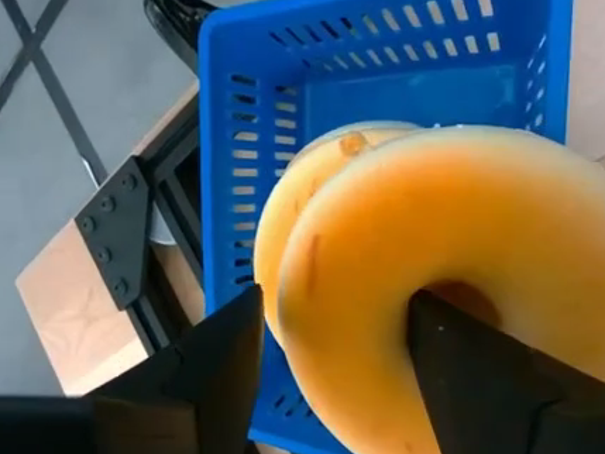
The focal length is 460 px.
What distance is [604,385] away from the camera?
64 millimetres

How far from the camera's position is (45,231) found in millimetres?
1669

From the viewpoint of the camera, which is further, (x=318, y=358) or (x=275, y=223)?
(x=275, y=223)

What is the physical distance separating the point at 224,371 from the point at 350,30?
124 millimetres

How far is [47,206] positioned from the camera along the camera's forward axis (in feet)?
5.414

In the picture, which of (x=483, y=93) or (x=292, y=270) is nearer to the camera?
(x=292, y=270)

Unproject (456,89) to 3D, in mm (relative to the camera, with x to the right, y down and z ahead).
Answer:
(58, -52, 175)

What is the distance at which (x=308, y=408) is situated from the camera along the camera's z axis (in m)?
0.174

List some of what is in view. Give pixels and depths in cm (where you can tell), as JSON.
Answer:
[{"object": "blue slotted basket", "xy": [260, 126], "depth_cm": 18.4}, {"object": "yellow-orange ring-shaped donut", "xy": [470, 238]}]

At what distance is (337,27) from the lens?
15.0cm

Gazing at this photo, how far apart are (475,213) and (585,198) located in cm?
2.0

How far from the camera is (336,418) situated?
0.101 meters

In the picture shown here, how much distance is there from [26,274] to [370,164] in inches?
12.70

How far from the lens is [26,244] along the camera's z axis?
1.735 m

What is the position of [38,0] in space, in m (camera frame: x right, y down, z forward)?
(-0.926, -0.794, 1.569)

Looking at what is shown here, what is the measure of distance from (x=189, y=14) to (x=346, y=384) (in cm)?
18.2

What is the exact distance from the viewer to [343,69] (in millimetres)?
185

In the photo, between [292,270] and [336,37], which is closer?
[292,270]
